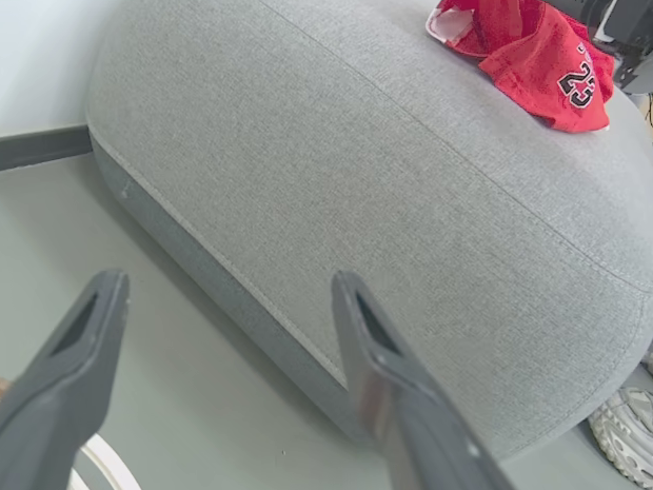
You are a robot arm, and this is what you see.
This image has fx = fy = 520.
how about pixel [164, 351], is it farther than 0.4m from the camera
yes

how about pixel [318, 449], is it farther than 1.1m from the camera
no

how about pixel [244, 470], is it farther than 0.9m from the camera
no

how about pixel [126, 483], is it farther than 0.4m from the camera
no

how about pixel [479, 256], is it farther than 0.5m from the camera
no

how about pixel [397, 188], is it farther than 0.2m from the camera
yes

